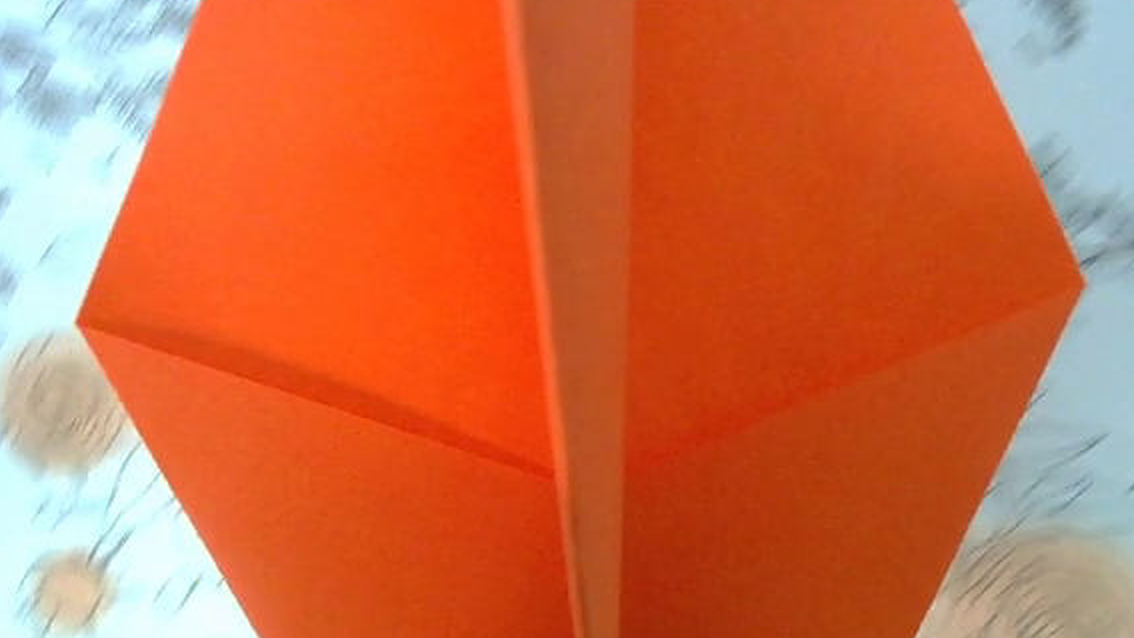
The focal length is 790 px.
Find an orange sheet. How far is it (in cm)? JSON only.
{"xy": [701, 277], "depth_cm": 7.4}
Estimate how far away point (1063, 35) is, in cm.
13.3
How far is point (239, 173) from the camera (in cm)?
7.7
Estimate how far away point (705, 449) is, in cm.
7.7
